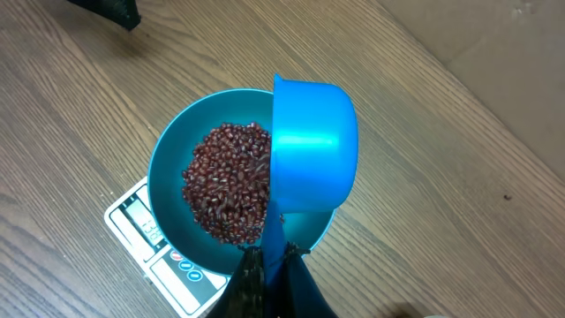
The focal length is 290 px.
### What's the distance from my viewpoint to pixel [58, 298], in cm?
30.2cm

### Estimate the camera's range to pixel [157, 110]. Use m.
0.358m

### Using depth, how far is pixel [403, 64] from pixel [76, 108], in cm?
44.0cm

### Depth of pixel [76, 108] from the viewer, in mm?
347mm

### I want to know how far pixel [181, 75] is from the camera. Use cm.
37.2cm

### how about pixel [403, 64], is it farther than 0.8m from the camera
No

